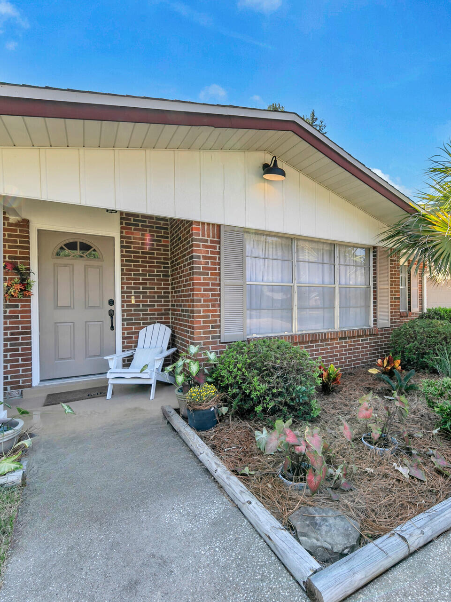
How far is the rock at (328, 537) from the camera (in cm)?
173.9
